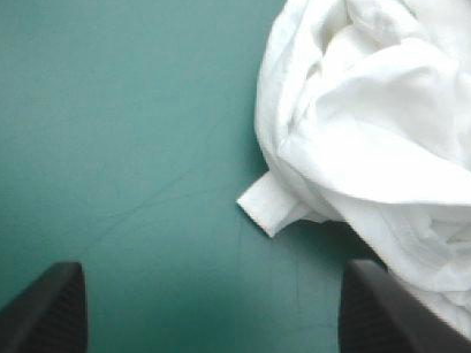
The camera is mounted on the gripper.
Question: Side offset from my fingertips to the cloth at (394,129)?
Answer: It's 7.6 cm right.

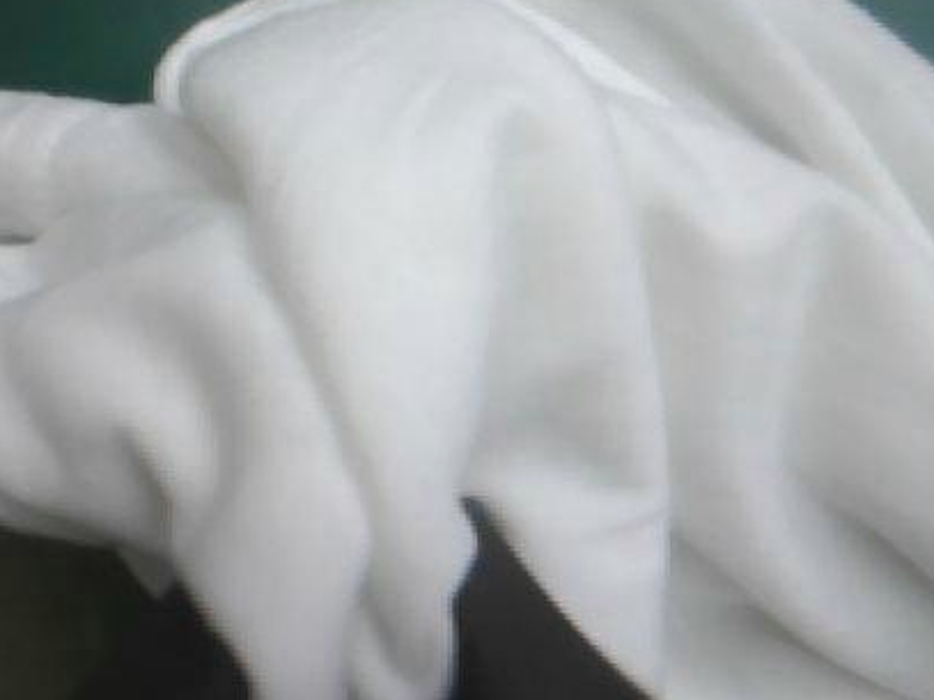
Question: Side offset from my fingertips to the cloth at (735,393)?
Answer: It's 4.4 cm right.

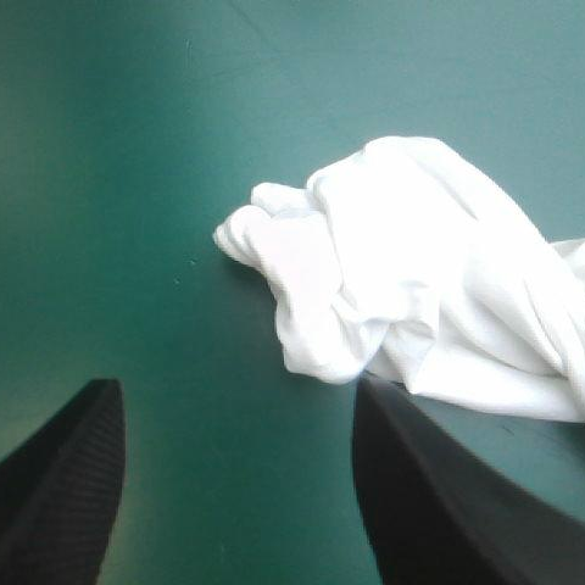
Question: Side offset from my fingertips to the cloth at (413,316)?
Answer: It's 8.1 cm right.

